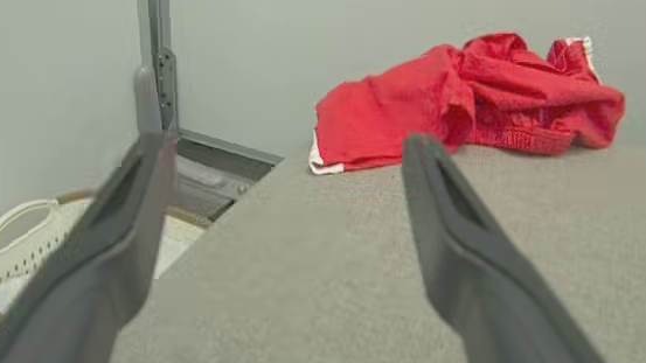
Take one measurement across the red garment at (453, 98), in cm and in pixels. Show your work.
Actual span ~ 24.8 cm
Opposite edges: (316, 109), (612, 87)
Span in pixels = sqrt((612 - 316)**2 + (109 - 87)**2) = 297 px
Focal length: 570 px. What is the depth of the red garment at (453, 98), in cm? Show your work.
Distance from the camera = focal length * actual span / span in pixels = 570 * 24.8 / 297 = 47.6 cm
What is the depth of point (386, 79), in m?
0.516
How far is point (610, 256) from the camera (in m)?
0.345
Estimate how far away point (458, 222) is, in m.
0.083
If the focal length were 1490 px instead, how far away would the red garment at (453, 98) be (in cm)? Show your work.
Distance from the camera = focal length * actual span / span in pixels = 1490 * 24.8 / 297 = 124.4 cm
